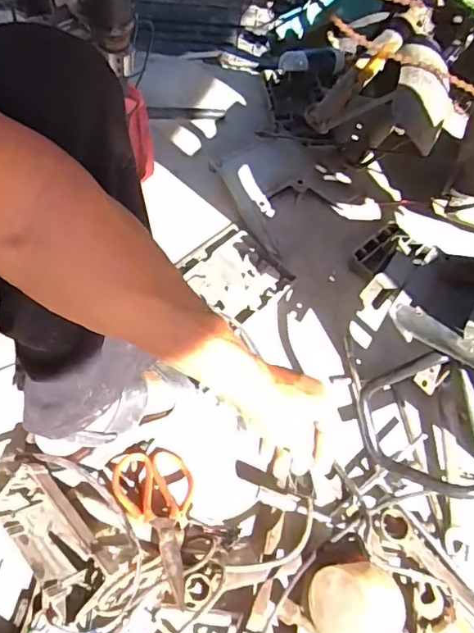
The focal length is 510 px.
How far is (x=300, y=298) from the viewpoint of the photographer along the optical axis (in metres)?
0.864

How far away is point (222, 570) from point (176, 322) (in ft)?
1.199

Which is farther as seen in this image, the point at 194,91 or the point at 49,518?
the point at 194,91

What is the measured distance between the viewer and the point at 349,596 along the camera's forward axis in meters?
0.583

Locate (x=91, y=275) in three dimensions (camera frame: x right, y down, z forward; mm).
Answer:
(-92, -26, 316)

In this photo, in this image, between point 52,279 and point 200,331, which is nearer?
point 52,279

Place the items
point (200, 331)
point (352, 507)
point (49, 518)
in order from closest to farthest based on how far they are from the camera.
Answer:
point (200, 331)
point (49, 518)
point (352, 507)

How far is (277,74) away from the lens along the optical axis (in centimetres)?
109.9

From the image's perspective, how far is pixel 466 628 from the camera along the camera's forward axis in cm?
65.1

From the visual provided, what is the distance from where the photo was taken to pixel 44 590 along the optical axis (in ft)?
1.840

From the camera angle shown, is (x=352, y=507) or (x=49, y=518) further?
(x=352, y=507)

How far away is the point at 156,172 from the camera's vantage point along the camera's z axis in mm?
947

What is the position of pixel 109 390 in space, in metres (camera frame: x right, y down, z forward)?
(-0.150, 0.087, 0.593)

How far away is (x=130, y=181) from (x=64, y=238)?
15.2 centimetres

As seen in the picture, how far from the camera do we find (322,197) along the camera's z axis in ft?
3.205

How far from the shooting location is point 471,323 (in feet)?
1.736

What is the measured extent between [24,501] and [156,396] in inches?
8.03

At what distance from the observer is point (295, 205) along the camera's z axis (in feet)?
3.180

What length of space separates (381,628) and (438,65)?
0.786 m

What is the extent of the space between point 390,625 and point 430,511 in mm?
183

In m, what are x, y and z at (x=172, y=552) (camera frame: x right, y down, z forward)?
(-0.073, 0.261, 0.573)

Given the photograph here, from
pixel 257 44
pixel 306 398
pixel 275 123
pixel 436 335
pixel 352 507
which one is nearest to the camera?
pixel 306 398

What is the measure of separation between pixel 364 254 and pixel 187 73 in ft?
1.918
